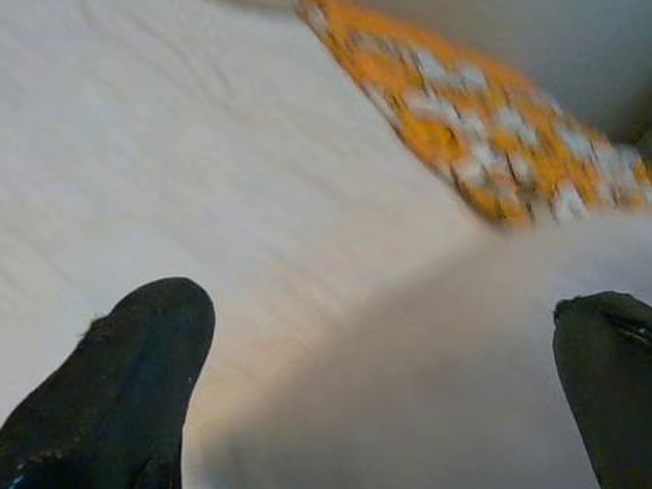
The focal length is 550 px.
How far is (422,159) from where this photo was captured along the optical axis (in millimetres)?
823

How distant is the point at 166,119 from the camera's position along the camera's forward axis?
1.965ft

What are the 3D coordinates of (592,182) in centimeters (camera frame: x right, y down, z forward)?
(52.5, -12.1, 108.1)

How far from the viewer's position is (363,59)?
1044mm

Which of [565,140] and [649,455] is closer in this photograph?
[649,455]

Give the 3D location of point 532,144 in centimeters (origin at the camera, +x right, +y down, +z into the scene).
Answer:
(41.7, -20.0, 111.2)

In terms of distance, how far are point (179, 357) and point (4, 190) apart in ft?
1.310

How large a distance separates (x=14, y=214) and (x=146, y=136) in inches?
7.27

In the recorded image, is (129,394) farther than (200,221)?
No

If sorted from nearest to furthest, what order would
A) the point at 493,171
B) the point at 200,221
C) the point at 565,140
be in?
1. the point at 200,221
2. the point at 493,171
3. the point at 565,140

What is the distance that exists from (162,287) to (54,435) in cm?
4.0

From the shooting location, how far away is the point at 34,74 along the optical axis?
0.555 metres

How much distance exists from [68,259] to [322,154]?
381 mm

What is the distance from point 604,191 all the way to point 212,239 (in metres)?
0.876

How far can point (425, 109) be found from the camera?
0.974m

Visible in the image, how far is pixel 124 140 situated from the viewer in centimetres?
53.5

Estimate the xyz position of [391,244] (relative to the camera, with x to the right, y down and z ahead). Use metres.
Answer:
(0.071, 0.001, 0.602)

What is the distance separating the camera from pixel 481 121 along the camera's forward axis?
42.05 inches

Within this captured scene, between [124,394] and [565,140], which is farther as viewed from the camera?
[565,140]

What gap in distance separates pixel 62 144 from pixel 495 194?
548 mm

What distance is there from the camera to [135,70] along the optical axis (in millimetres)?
655

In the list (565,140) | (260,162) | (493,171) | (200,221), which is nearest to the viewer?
(200,221)

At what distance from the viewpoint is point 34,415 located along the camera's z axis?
6.3cm
